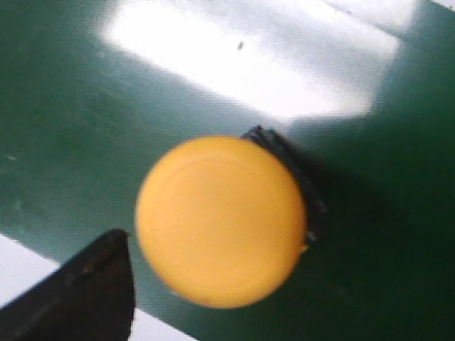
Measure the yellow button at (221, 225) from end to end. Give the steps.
Physical size ≈ 3.8 cm
Edge pixels: (221, 137), (221, 307)
Size in pixels = 307 - 137 = 170 px
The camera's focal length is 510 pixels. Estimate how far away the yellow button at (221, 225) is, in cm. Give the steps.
Depth = focal length × physical size / size in pixels = 510 × 3.8 / 170 = 11.4 cm
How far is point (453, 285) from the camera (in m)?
0.180
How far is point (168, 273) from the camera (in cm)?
11.4
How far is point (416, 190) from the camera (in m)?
0.181
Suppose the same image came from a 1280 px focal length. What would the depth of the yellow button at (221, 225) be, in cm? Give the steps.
Depth = focal length × physical size / size in pixels = 1280 × 3.8 / 170 = 28.6 cm
